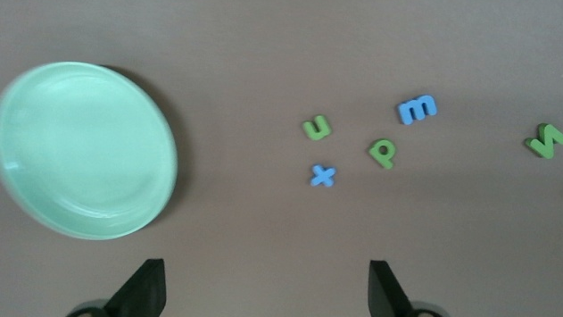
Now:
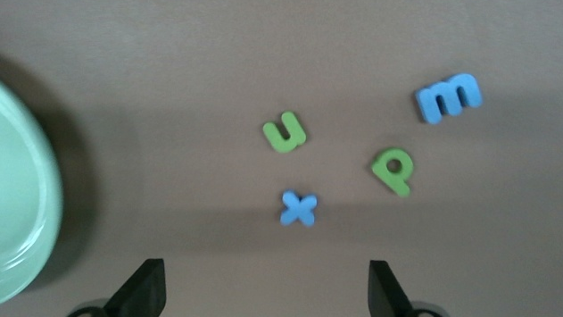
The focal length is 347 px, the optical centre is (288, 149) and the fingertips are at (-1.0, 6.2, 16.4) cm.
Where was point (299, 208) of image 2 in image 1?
[323, 176]
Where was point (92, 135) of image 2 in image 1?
[191, 125]
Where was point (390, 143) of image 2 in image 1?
[381, 135]
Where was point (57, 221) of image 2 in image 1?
[171, 181]
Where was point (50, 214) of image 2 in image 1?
[167, 177]
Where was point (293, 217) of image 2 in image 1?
[319, 181]
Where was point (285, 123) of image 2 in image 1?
[317, 122]
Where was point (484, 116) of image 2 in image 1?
[438, 120]
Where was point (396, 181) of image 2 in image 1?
[384, 160]
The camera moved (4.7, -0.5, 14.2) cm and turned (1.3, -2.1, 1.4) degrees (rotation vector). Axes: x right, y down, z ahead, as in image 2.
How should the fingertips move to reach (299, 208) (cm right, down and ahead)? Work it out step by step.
In image 1: (323, 176)
Lens distortion: small
With the camera's turn undone = (323, 176) rotated by (-1.3, 2.1, -1.4) degrees = (337, 183)
Parallax in x = 337 - 299 = 38 px
Pixels from centre = 337 - 288 = 49 px
Depth = (focal length * move right - pixels from centre * move ahead) / parallax = (347 * 4.7 - 49 * 14.2) / 38 = (1630.9 - 695.8) / 38 = 935.1 / 38 = 24.6 cm
Right of the camera = (x - centre x) * depth / focal length = (299 - 288) * 24.6 / 347 = 0.8 cm
Down from the camera = (y - centre y) * depth / focal length = (208 - 149) * 24.6 / 347 = 4.2 cm
From the fingertips = (right, down, depth) - fingertips = (0.8, 4.2, 24.6) - (-1.0, 6.2, 16.4) = (1.8, -2.0, 8.2) cm
If I closed now, would that point be between the fingertips? no
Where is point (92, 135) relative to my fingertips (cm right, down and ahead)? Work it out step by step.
In image 1: (191, 125)
Lens distortion: small
With the camera's turn undone = (191, 125) rotated by (-1.3, 2.1, -1.4) degrees = (204, 135)
Parallax in x = 204 - 92 = 112 px
Pixels from centre = 204 - 288 = -84 px
Depth = (focal length * move right - pixels from centre * move ahead) / parallax = (347 * 4.7 - (-84) * 14.2) / 112 = (1630.9 - (-1192.8)) / 112 = 2823.7 / 112 = 25.2 cm
Right of the camera ≈ -14.4 cm
Down from the camera ≈ -1.0 cm
From the fingertips = (right, down, depth) - fingertips = (-14.4, -1.0, 25.2) - (-1.0, 6.2, 16.4) = (-13.4, -7.2, 8.8) cm
If I closed now, would that point be between the fingertips? no
